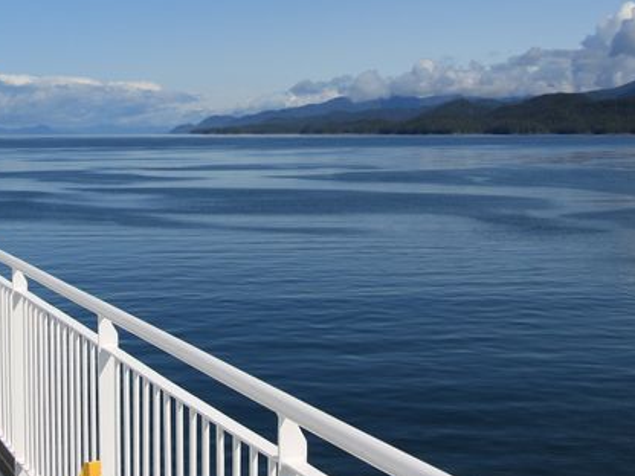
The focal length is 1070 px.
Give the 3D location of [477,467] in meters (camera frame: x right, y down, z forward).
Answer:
(1.73, 2.50, 12.17)

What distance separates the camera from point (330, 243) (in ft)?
111

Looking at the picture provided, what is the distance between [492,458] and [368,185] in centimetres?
5592

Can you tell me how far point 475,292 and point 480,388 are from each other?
9.00 m

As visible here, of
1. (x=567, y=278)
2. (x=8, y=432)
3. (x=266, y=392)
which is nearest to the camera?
(x=266, y=392)

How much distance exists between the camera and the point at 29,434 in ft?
18.1

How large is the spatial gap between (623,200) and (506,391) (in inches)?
1640

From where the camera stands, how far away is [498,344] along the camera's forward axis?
1856cm

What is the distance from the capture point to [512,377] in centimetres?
1607

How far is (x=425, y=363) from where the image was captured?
55.1 ft

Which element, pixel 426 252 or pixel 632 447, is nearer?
pixel 632 447

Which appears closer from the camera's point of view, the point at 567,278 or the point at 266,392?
the point at 266,392

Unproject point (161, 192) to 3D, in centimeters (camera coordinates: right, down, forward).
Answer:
(-903, -259, 6098)

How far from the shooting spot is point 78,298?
492cm

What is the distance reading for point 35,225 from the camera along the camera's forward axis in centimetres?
4137

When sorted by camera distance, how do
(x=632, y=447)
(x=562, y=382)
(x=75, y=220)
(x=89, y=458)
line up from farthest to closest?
1. (x=75, y=220)
2. (x=562, y=382)
3. (x=632, y=447)
4. (x=89, y=458)

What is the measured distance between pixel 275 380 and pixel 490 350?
4.19 m

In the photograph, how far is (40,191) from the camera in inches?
2540

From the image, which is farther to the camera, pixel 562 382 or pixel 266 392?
pixel 562 382

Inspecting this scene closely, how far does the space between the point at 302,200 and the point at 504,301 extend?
3166 centimetres

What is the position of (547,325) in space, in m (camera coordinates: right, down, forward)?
(4.26, 1.60, 20.53)

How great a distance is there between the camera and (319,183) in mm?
71186

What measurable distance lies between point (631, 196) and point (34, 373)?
185ft
